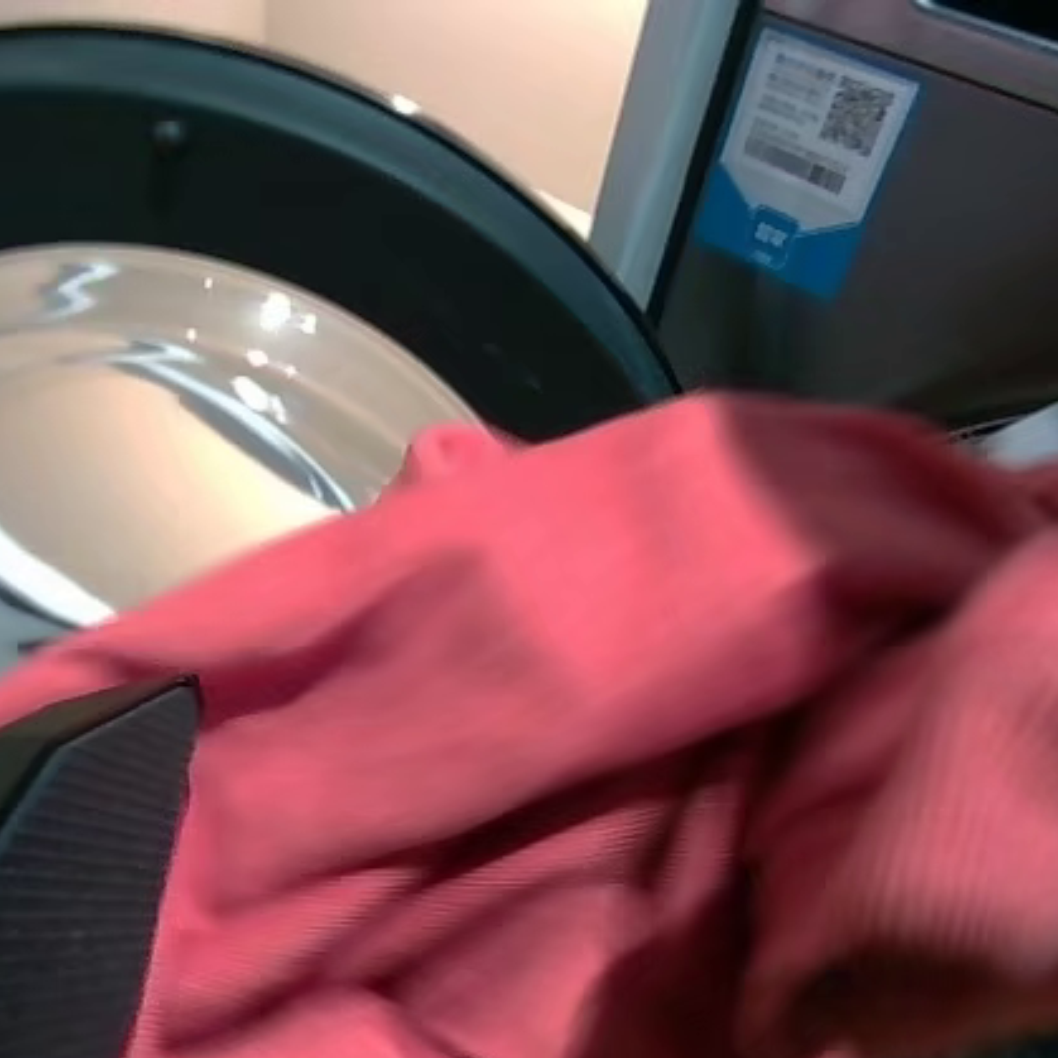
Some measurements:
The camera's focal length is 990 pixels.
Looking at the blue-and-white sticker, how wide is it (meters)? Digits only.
0.056
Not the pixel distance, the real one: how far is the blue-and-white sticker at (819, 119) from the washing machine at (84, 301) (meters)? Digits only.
0.248
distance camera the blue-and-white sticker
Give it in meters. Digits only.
0.327
